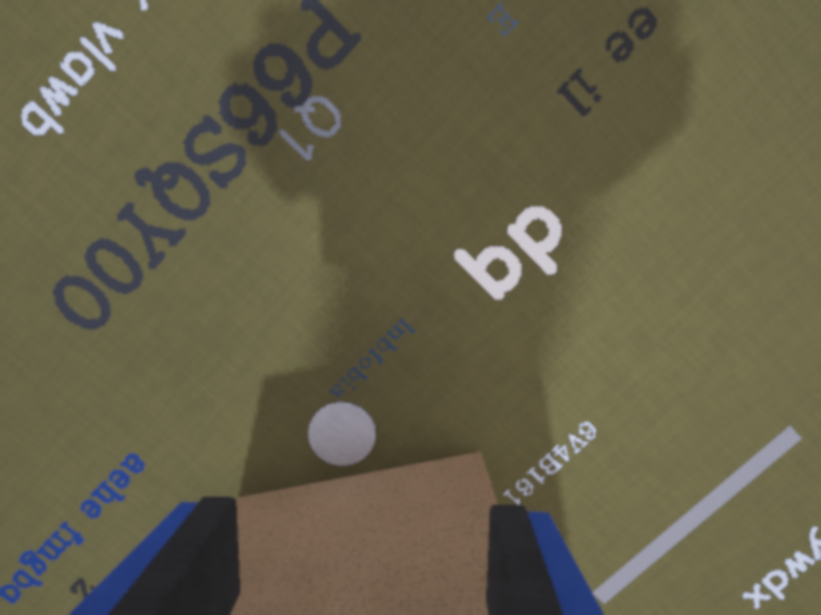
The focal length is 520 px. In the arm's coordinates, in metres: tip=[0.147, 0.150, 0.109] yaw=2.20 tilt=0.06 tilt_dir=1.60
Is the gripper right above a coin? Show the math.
Coin: at (342, 433)
Going straight down, the gripper lands at: (381, 382)
Error right in the image ≈ -0.013 m
Error up in the image ≈ -0.018 m
Image right, in the arm's axes = (cos(yaw), sin(yaw)) = (cos(2.20), sin(2.20)) = (-0.589, 0.808)
Image up, in the arm's axes = (-sin(yaw), cos(yaw)) = (-0.808, -0.589)
Move = error right × image right + error up × image up = -0.013 × (-0.589, 0.808) + (-0.018) × (-0.808, -0.589) = (0.022, 0.000) m
Target = tip + move = (0.147, 0.150) + (0.022, 0.000) = (0.169, 0.150) m
Length of the move = √(0.022² + 0.000²) = 0.022 m
Lined up (within 0.02 m)? 0.022 ≥ 0.02, so no
